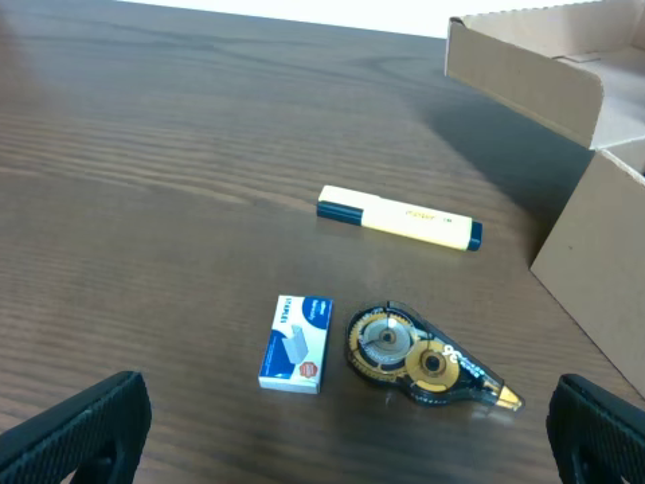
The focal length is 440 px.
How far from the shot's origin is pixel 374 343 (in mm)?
237

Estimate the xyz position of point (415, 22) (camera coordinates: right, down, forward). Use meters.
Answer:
(0.118, -0.276, 0.540)

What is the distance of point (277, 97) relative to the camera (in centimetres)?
43.1

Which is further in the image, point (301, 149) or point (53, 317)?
point (301, 149)

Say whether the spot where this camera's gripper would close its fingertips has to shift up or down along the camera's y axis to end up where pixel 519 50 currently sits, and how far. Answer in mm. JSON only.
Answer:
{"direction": "up", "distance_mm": 144}

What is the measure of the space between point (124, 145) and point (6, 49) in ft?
0.791

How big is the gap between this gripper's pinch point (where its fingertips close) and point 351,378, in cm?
14.5

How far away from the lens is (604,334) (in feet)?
0.802

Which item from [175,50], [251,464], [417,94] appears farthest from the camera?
[175,50]

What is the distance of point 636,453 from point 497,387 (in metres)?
0.165

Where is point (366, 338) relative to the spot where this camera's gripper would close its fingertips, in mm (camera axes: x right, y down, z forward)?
(20, 19, 145)

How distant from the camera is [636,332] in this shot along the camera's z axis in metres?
0.223

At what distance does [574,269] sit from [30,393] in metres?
0.305

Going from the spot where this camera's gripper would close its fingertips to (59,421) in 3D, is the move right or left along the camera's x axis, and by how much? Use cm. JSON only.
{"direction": "left", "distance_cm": 4.6}

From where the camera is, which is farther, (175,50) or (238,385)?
(175,50)

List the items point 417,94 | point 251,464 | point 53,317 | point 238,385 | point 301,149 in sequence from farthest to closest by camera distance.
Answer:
point 417,94 > point 301,149 > point 53,317 > point 238,385 > point 251,464

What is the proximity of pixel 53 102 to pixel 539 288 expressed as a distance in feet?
1.446

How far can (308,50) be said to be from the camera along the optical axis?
507 mm

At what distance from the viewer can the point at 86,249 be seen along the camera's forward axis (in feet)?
0.958

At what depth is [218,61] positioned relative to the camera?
48.0 centimetres

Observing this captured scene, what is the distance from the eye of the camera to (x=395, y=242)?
30.3 cm

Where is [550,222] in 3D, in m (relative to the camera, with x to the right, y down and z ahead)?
(0.173, -0.015, 0.321)

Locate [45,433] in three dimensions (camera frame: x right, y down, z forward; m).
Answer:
(-0.042, 0.029, 0.068)

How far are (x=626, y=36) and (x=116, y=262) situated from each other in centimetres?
43.4

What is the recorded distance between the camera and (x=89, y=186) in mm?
334

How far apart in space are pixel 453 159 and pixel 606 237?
6.56 inches

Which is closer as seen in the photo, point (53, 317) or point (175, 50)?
point (53, 317)
